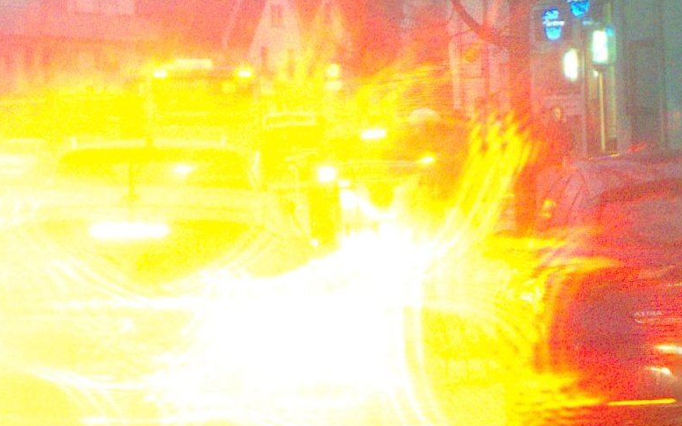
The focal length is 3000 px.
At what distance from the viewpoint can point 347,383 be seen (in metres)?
9.77

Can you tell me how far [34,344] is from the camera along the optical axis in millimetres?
9656

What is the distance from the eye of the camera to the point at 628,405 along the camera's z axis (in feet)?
43.7

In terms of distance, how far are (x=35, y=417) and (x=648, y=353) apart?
14.3 feet

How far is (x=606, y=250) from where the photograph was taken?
500 inches

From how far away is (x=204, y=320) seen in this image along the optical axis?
32.0 feet

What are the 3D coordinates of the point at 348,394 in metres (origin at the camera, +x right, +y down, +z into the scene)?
(0.02, 0.58, 9.75)

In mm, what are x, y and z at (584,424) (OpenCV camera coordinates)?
(1072, 932, 13367)

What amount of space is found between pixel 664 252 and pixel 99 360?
4307 mm

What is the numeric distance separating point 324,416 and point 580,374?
12.9 feet

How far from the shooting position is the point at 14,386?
9632mm

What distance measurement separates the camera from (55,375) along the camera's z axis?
379 inches

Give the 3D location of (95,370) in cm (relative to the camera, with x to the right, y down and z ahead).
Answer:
(-79, 50, 963)

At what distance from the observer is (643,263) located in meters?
13.4

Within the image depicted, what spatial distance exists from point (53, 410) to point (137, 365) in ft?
1.01

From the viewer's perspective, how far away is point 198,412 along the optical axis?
962 centimetres
